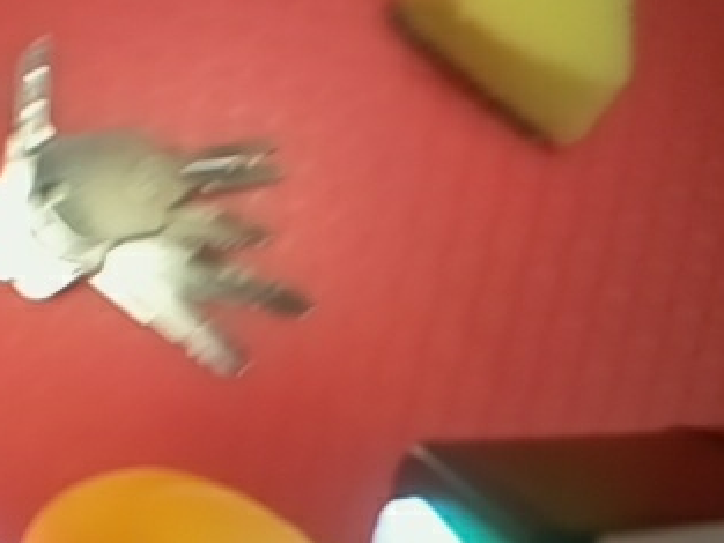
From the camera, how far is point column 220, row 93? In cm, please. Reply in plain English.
Its depth is about 15.9 cm.

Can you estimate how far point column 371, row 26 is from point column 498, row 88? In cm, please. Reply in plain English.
Roughly 3.0 cm in a straight line.

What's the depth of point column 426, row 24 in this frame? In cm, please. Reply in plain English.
I'd estimate 15.4 cm.

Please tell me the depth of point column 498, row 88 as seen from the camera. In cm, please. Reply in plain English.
Roughly 15.9 cm from the viewpoint.

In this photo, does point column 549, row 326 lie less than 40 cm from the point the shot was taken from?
yes

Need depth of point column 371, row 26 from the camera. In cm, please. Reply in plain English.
Roughly 16.6 cm.

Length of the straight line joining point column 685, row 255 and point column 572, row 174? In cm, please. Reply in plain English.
Roughly 3.1 cm.

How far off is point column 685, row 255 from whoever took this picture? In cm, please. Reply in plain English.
17.9 cm or so.

